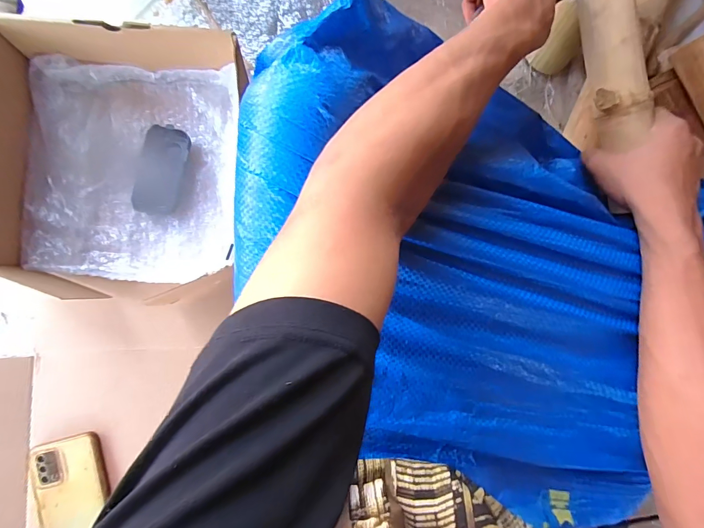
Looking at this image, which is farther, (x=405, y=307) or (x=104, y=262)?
(x=104, y=262)

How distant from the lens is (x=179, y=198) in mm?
479

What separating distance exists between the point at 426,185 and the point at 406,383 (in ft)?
0.551

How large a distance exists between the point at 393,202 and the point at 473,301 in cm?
13.8

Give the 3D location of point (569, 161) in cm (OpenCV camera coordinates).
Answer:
(25.3, -11.9, 43.2)

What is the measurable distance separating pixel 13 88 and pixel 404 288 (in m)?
0.490

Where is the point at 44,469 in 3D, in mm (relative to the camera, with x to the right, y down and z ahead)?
(-356, 238, 442)

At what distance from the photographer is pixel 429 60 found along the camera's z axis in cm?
26.0

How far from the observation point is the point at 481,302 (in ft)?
1.008

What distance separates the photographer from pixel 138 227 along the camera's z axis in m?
0.474

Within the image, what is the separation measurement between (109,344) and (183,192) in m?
0.213

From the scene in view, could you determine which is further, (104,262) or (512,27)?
(104,262)

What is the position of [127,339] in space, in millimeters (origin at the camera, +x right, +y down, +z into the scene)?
(-287, 96, 486)

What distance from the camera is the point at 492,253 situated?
0.305m

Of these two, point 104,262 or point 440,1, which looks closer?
point 104,262

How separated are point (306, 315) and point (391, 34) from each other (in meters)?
0.253

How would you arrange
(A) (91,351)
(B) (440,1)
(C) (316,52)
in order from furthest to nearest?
1. (B) (440,1)
2. (A) (91,351)
3. (C) (316,52)

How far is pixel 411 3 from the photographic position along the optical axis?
54.8 centimetres

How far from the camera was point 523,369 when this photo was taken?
0.325 metres

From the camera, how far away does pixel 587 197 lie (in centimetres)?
34.6

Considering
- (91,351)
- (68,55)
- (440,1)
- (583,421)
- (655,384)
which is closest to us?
(655,384)

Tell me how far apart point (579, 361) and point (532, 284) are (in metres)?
0.083

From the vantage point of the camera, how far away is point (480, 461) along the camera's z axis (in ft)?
1.112
